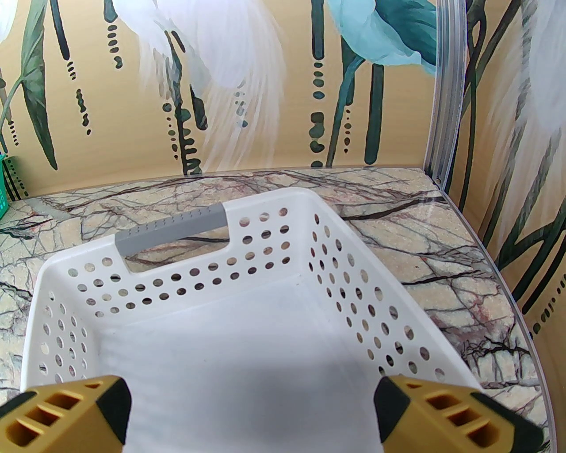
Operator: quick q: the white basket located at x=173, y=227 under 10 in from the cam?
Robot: yes
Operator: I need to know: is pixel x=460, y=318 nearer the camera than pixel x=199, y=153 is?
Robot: yes
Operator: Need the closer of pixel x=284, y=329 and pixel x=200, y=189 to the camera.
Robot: pixel x=284, y=329
